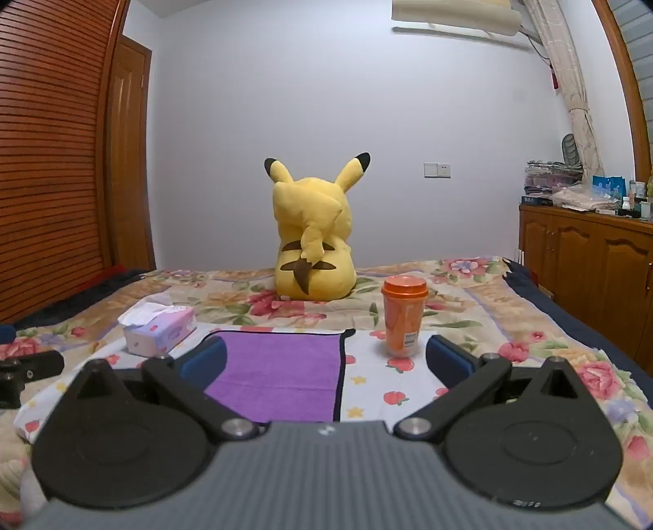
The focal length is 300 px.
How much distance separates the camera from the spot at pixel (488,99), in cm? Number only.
154.1

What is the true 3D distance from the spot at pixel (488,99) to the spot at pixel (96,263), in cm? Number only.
228.6

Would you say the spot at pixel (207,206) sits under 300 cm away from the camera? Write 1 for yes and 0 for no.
1

